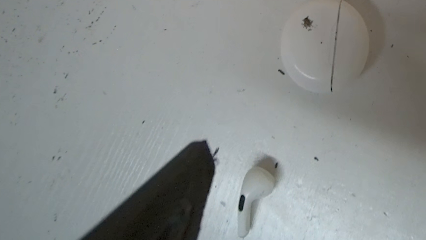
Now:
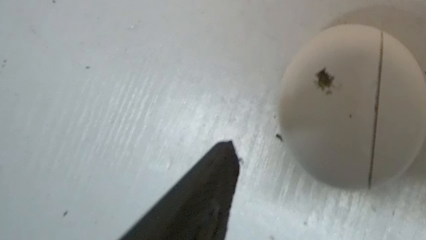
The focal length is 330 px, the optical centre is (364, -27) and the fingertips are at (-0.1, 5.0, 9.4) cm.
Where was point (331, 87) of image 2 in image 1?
[311, 27]
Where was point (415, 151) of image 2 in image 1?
[360, 69]
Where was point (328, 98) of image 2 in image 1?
[308, 32]
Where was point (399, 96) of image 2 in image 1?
[350, 34]
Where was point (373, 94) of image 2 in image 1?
[334, 30]
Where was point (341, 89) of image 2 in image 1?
[316, 28]
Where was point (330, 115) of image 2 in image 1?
[309, 42]
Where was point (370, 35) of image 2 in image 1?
[335, 0]
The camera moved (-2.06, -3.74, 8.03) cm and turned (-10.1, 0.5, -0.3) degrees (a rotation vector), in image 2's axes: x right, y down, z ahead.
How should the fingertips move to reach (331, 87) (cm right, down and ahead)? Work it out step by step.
Match in image 1: (311, 27)
Lens distortion: small
Corrected for the turn = (311, 27) rotated by (10.1, -0.5, 0.3) degrees = (309, -32)
Parallax in y = -32 - 87 = -119 px
Pixels from centre = -32 - (-27) = -5 px
Depth = (focal length * move down - pixels from centre * move ahead) / parallax = (330 * (-3.74) - (-5) * 8.03) / (-119) = (-1234.2 - (-40.15)) / (-119) = -1194.05 / (-119) = 10.0 cm
Right of the camera ≈ -1.0 cm
Down from the camera ≈ 3.3 cm
From the fingertips = (right, down, depth) - fingertips = (-1.0, 3.3, 10.0) - (-0.1, 5.0, 9.4) = (-0.9, -1.7, 0.6) cm
Between the fingers? maybe
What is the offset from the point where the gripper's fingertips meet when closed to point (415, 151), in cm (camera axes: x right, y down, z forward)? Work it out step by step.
Match in image 1: (360, 69)
Lens distortion: small
Corrected for the turn = (360, 69) rotated by (10.1, -0.5, 0.3) degrees = (357, 8)
Parallax in y = 8 - 151 = -143 px
Pixels from centre = 8 - (-27) = 35 px
Depth = (focal length * move down - pixels from centre * move ahead) / parallax = (330 * (-3.74) - 35 * 8.03) / (-143) = (-1234.2 - 281.05) / (-143) = -1515.25 / (-143) = 10.6 cm
Right of the camera ≈ 1.6 cm
Down from the camera ≈ 5.4 cm
From the fingertips = (right, down, depth) - fingertips = (1.6, 5.4, 10.6) - (-0.1, 5.0, 9.4) = (1.7, 0.4, 1.2) cm
Between the fingers? maybe
